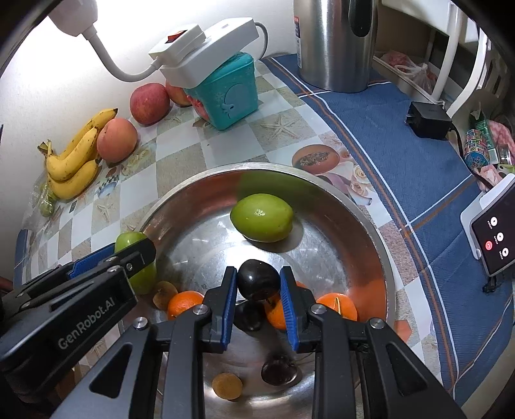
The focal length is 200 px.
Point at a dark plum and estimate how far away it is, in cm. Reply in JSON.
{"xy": [257, 279], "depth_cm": 10.9}
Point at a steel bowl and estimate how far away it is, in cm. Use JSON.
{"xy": [257, 168], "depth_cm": 16.5}
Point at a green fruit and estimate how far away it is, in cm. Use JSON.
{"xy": [261, 218], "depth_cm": 14.9}
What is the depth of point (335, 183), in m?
0.182
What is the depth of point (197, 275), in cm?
17.3
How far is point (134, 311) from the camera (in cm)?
14.7
